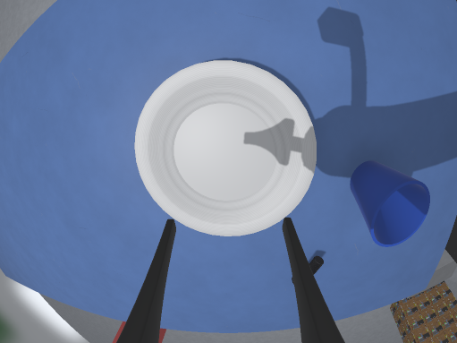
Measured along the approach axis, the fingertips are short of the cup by four centimetres.
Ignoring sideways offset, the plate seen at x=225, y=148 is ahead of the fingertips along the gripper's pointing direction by eleven centimetres.
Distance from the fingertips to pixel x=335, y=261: twenty-four centimetres.
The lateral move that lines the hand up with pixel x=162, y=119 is seven centimetres to the left.
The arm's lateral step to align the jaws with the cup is eighteen centimetres to the right.
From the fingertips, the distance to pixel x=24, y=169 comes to forty-two centimetres.
